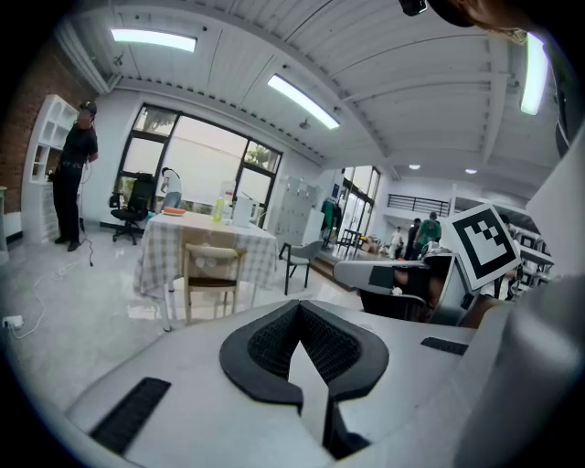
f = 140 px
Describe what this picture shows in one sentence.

A wide-angle view from a gripper shows a bright room with a cloth-covered table, several chairs, large windows and a few people standing around.

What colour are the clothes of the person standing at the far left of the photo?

The person's clothes are black.

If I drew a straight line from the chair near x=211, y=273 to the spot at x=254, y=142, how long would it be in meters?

~3.38 m

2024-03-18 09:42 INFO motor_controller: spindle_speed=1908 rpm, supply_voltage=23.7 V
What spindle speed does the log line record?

The log line records a spindle speed of 1908 rpm.

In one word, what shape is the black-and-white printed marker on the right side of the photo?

Square

